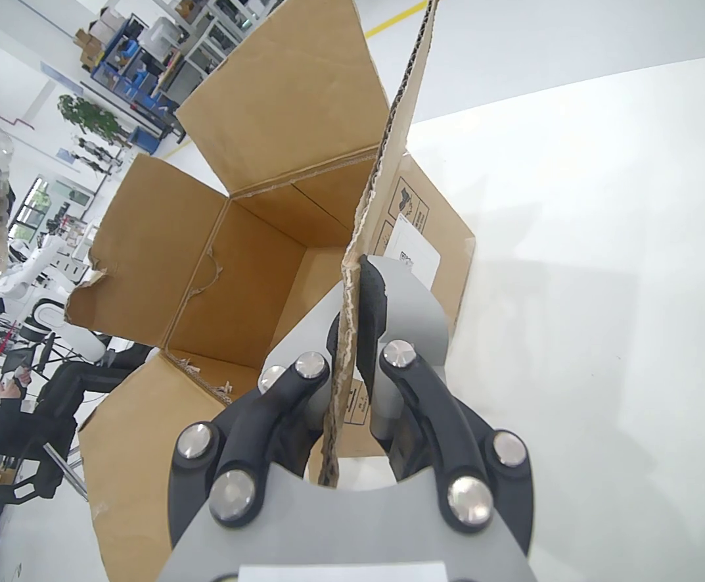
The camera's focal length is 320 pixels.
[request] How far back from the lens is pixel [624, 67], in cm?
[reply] 92
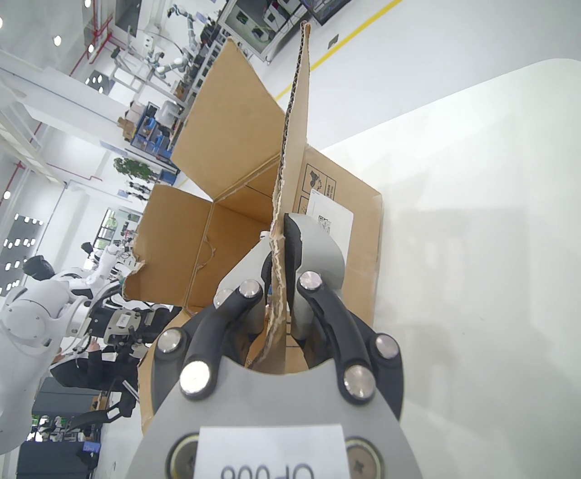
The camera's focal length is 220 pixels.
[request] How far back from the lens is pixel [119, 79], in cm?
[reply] 425
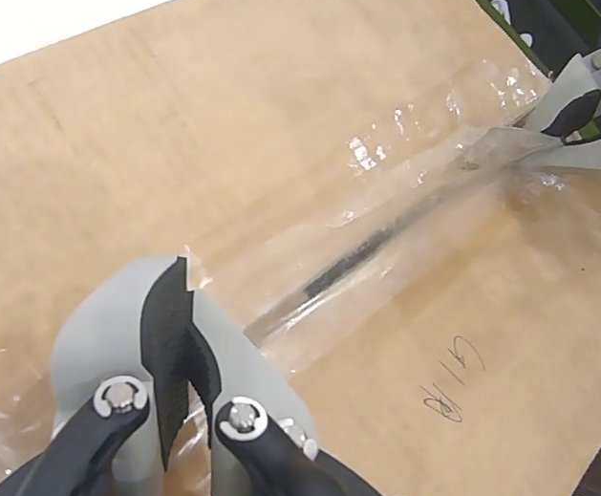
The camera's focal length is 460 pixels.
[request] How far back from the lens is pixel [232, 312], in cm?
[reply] 15
